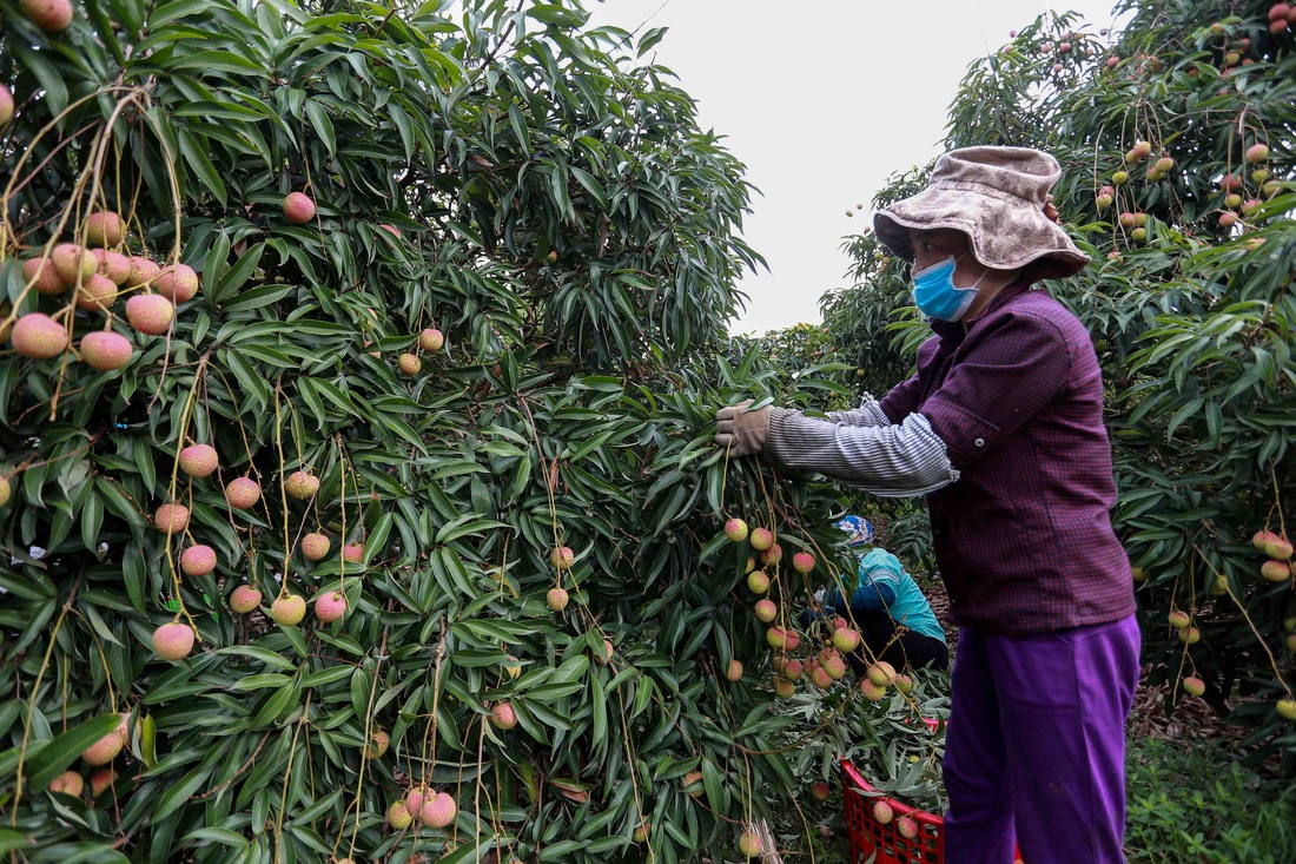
<question>Give me the range from the camera to the striped arm sleeve @ column 864, row 452.</question>
<answer>1.26 meters</answer>
<question>Give the depth of the purple checkered jacket relative to the camera.</question>
<answer>1.29 meters</answer>
<question>depth from camera for the camouflage bucket hat</question>
<answer>1.35 meters</answer>
